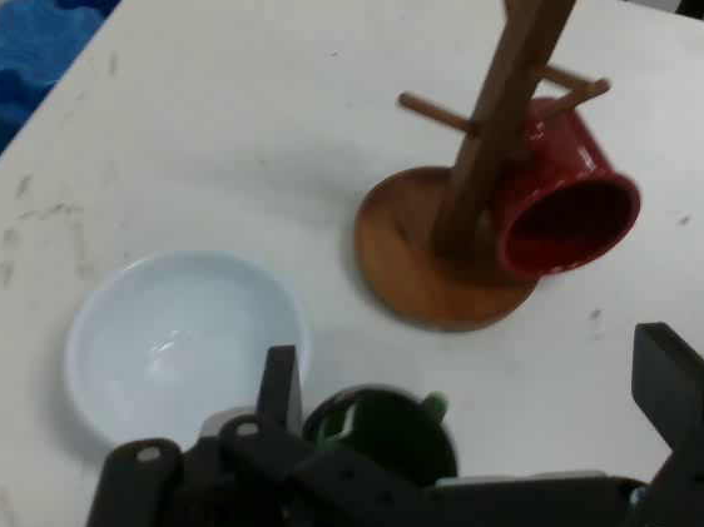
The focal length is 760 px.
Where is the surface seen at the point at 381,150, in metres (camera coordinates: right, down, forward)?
(0.025, -0.097, 0.651)

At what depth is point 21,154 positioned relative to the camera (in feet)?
1.991

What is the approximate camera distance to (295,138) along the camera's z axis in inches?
25.54

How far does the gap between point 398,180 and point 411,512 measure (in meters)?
0.515

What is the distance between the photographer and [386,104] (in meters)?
0.685

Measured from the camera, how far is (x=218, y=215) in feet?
1.947

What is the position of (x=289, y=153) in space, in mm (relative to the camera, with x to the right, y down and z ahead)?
(-52, -93, 639)

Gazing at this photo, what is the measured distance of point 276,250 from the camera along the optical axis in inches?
22.87

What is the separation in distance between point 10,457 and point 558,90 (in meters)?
0.554

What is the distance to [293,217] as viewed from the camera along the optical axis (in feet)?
1.972

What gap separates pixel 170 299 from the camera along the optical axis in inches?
20.82

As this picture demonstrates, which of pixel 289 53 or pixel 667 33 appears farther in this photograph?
pixel 667 33

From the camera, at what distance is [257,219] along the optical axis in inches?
23.46

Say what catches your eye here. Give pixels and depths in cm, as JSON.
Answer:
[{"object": "bowl", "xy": [183, 343], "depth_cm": 51.8}, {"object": "green mug", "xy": [378, 426], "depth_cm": 42.9}, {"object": "tree", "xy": [486, 158], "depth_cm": 48.1}]

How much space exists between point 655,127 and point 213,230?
41.4 centimetres

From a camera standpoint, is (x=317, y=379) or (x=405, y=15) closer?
(x=317, y=379)

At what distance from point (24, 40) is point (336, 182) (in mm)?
472

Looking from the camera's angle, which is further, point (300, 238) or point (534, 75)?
point (300, 238)
